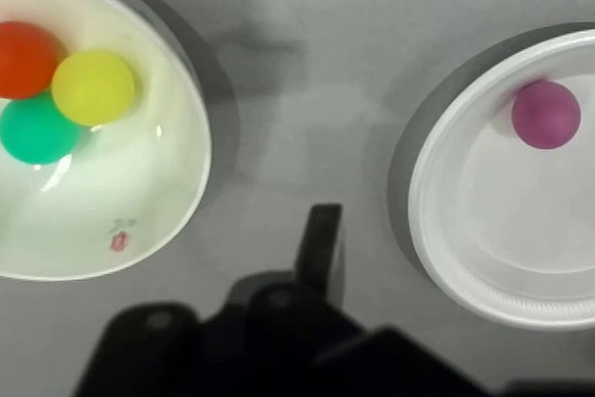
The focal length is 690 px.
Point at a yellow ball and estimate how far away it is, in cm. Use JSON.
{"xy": [94, 78], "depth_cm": 35.6}
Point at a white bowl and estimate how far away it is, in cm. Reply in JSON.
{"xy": [563, 234], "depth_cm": 48.2}
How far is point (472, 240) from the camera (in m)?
0.474
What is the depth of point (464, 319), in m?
0.520
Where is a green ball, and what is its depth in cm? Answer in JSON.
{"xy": [40, 135], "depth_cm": 36.2}
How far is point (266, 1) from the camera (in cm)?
38.1
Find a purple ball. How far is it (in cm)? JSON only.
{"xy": [546, 111], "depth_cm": 39.7}
